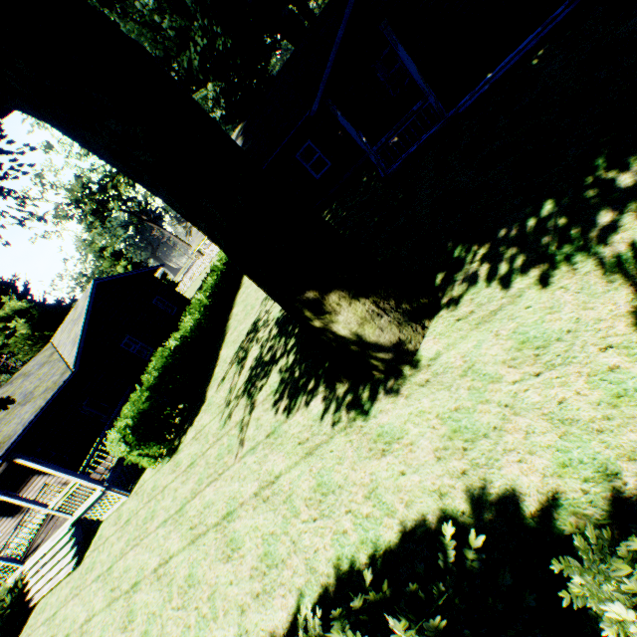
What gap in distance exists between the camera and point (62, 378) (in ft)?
45.0

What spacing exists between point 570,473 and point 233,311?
17.1 meters

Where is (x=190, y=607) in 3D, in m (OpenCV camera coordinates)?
(-2.50, 5.64, 6.21)

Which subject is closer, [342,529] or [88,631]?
[342,529]

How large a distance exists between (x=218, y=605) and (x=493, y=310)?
699cm

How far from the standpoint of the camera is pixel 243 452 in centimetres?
820

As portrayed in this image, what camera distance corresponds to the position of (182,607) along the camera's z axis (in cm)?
639

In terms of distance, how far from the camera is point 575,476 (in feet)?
10.3

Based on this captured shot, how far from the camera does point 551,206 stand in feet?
17.6

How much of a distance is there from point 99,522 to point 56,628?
3.49m

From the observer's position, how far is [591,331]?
3787 millimetres

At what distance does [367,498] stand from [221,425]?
6.75 meters

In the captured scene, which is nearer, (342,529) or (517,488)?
(517,488)

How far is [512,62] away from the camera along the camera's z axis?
31.8 ft

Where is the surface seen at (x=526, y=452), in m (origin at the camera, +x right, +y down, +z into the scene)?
(2.33, 1.50, 3.57)

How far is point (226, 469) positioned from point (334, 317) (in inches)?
225

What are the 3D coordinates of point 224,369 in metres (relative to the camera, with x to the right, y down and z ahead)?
(-3.94, 2.14, 13.33)

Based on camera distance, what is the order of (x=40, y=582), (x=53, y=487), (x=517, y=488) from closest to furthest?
(x=517, y=488)
(x=40, y=582)
(x=53, y=487)

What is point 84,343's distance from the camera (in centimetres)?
1584

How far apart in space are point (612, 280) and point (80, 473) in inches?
647

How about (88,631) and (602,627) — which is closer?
(602,627)

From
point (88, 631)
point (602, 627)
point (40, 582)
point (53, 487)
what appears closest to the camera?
point (602, 627)

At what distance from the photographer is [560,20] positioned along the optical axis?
9125 mm
